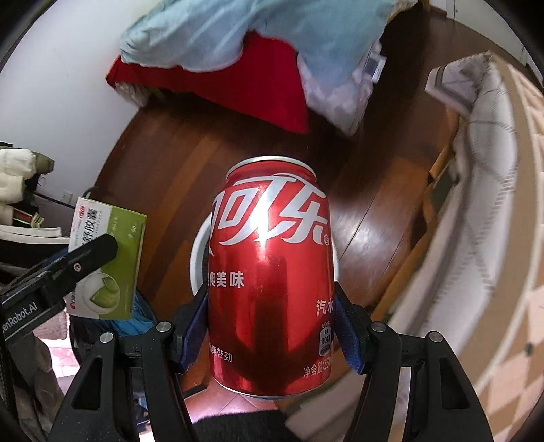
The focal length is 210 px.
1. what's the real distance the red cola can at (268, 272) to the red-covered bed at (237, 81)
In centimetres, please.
58.8 cm
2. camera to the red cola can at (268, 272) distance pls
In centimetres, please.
8.3 cm
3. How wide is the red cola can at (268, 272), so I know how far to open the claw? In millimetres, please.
59 mm
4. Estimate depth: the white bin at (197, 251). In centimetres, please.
35.8 cm
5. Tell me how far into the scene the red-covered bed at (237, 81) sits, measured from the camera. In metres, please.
0.472 m
